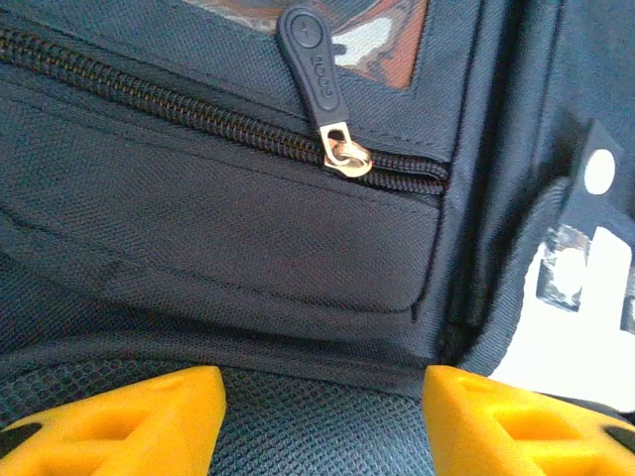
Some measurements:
depth of the spot at pixel [567, 50]
Measure in centimetres.
about 12.5 centimetres
Is the distance from the camera to the spot at pixel [258, 217] smaller than the distance from the camera to the spot at pixel [453, 26]?
yes
Depth to the spot at pixel [435, 231], please. Measure in centimetres.
about 11.0 centimetres
Depth to the spot at pixel [166, 32], please. Measure in centimetres.
about 8.7 centimetres
How far into the scene is the spot at pixel [346, 89], counting from the camera in centimetres?
about 10.3 centimetres
What distance is there between the spot at pixel [38, 355] and the spot at pixel [567, 50] in centimetres?
about 16.7 centimetres
Guess how far the spot at pixel [38, 355] is from the lens. Measure in centimetres.
about 7.7 centimetres
Taking depth into account, what's the distance between the spot at pixel [453, 26] and the spot at pixel [166, 32] in centimetres?
about 8.3 centimetres
